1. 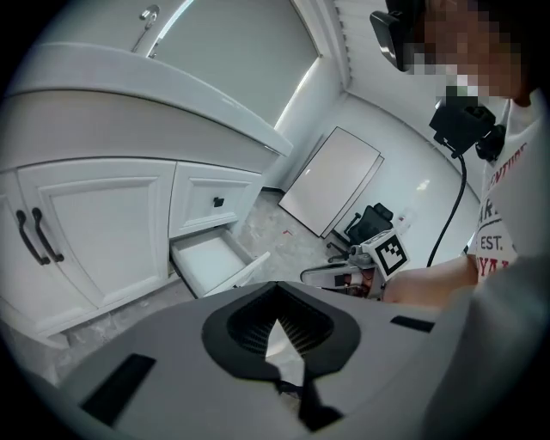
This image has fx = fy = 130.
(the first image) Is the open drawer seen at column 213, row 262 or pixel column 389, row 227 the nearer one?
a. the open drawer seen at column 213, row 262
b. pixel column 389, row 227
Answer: a
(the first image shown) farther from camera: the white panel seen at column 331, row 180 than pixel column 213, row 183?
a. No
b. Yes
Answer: b
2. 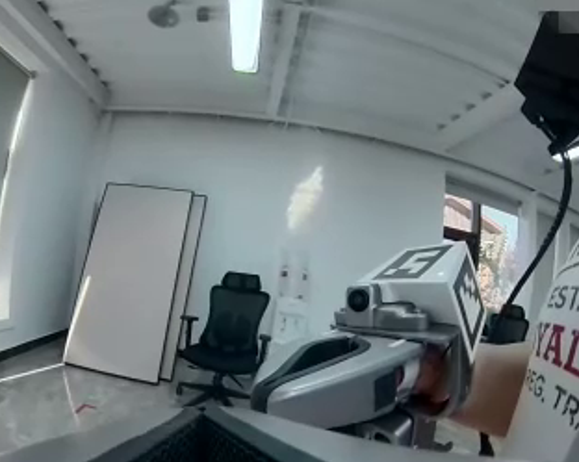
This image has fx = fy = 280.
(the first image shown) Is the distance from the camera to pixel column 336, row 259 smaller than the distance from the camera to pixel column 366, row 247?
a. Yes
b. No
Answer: b
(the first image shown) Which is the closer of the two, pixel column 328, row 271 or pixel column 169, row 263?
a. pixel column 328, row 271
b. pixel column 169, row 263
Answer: a
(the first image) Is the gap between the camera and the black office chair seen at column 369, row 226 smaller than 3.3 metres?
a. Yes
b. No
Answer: a
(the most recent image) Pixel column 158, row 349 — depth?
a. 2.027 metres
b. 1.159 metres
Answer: a
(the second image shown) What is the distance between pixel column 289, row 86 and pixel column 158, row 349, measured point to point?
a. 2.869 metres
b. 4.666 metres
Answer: a
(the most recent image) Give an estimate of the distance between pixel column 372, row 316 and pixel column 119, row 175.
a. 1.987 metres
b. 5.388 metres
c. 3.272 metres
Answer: c
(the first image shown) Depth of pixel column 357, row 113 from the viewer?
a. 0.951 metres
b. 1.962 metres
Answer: b
